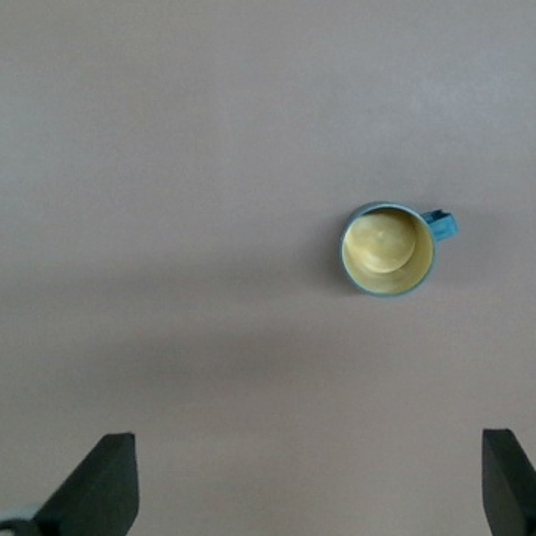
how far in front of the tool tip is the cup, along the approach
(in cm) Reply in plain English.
About 43.2 cm.

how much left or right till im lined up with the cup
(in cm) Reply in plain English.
My estimate is 5.3 cm right.

